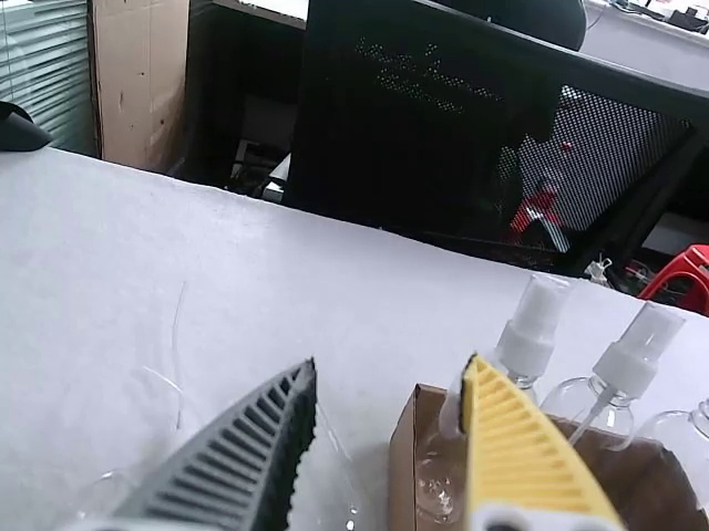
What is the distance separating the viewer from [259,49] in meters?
1.971

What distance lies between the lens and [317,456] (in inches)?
13.67

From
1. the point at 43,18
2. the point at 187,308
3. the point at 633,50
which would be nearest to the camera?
the point at 187,308

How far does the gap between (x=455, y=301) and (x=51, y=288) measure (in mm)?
380

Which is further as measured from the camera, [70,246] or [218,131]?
[218,131]

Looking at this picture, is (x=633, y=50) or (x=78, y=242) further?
(x=633, y=50)

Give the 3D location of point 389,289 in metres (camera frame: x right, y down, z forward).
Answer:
(0.035, 0.023, 0.524)

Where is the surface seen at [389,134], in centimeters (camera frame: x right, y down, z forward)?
(4.8, -19.4, 72.6)

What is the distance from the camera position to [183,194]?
0.589 meters

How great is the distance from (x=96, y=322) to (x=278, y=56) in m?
1.807

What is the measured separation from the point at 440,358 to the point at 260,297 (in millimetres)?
176

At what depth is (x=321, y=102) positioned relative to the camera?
711mm

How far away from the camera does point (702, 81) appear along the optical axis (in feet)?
6.281

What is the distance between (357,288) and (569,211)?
1.425 ft

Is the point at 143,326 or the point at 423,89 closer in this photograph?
the point at 143,326

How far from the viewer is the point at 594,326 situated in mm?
558

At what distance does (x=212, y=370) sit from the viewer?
387 mm

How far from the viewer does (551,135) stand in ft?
2.298

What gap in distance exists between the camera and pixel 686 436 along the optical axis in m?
0.316

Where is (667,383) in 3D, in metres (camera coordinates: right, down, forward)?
(0.315, 0.117, 0.506)

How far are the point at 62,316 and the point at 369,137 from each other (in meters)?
0.479

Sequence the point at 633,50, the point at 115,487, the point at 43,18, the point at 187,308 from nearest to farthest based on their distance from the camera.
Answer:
1. the point at 115,487
2. the point at 187,308
3. the point at 43,18
4. the point at 633,50

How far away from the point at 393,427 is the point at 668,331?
210 mm
